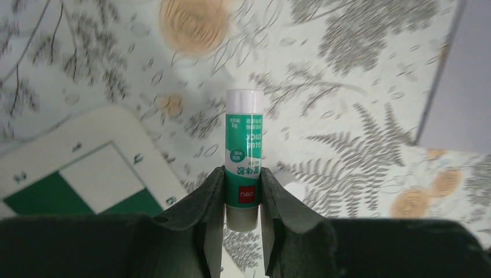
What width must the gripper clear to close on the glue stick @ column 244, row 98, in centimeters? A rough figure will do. 2 cm
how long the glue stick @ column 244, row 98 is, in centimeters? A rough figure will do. 7 cm
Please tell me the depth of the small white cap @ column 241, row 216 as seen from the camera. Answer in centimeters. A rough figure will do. 13 cm
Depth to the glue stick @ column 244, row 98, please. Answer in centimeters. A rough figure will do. 12 cm
